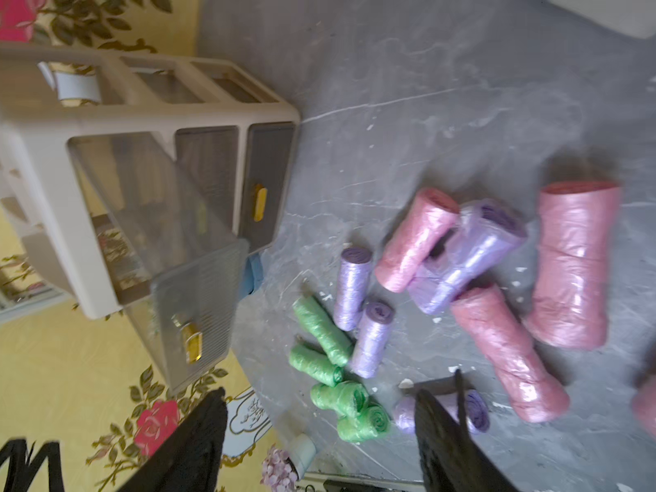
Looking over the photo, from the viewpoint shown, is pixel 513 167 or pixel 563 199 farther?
pixel 513 167

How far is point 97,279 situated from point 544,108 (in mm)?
403

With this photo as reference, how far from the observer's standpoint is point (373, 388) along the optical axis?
15.86 inches

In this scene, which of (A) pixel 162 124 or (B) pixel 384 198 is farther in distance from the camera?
(B) pixel 384 198

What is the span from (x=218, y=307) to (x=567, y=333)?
252mm

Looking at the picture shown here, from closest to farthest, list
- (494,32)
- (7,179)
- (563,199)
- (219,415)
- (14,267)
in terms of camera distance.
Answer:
1. (219,415)
2. (563,199)
3. (494,32)
4. (7,179)
5. (14,267)

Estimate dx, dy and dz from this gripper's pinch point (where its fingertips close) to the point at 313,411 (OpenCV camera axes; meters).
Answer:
(-0.025, 0.259, 0.458)

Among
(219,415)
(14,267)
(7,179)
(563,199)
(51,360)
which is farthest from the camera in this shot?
(51,360)

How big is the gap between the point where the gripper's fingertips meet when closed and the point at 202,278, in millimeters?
132

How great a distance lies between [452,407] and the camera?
283mm

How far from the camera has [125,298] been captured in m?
0.302

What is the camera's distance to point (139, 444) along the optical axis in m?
0.656

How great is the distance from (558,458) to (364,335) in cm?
19.5

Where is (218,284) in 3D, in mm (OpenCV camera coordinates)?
(-84, 28, 206)

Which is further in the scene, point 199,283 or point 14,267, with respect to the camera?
point 14,267

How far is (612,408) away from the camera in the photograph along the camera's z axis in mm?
221

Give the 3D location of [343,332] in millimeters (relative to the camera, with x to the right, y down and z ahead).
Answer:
(22, 119, 408)

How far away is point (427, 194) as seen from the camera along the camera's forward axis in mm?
242

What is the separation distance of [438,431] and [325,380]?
37.9 centimetres

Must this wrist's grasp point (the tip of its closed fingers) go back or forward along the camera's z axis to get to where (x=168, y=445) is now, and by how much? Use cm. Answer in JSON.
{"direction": "back", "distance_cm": 2.7}

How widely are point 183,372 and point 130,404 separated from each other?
63.8cm

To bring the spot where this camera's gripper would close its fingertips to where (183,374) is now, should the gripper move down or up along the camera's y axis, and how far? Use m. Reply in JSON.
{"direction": "down", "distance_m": 0.058}

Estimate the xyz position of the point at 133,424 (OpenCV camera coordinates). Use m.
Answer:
(-0.491, 0.419, 0.665)

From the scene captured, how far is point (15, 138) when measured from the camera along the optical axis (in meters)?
0.174

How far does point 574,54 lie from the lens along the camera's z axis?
178mm

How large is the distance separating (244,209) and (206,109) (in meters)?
0.126

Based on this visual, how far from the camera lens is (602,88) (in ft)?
0.573
